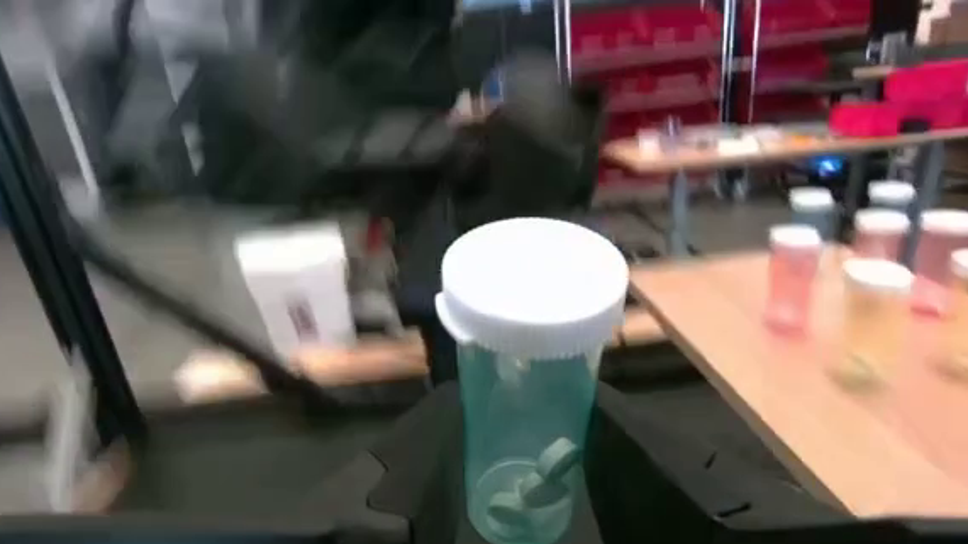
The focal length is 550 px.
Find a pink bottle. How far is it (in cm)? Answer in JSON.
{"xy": [795, 238], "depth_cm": 33.3}
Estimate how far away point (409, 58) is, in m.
0.212
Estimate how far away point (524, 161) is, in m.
0.218
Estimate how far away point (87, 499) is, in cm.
50.1
